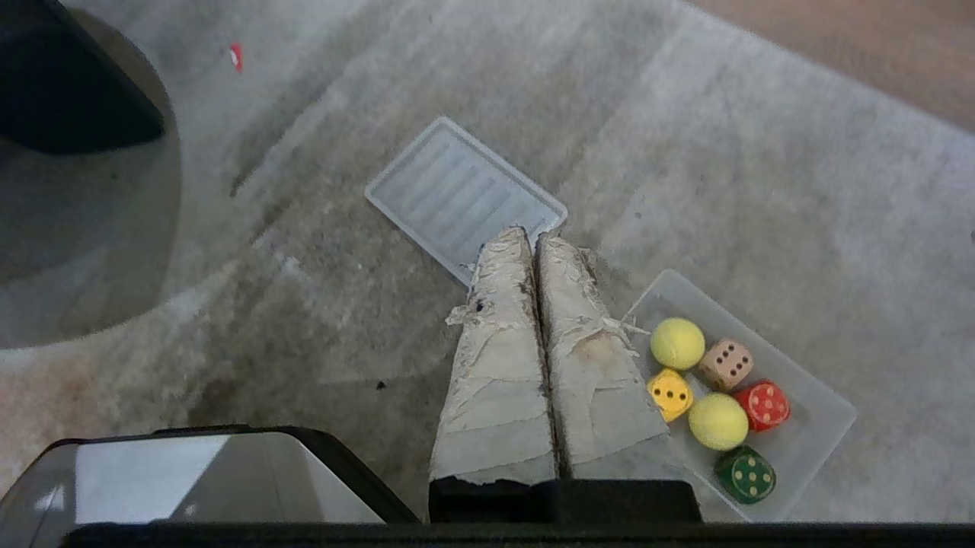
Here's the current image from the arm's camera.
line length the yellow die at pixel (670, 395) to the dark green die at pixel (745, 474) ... 11 cm
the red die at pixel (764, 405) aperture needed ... 5 cm
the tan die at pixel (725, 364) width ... 5 cm
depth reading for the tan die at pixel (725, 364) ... 59 cm
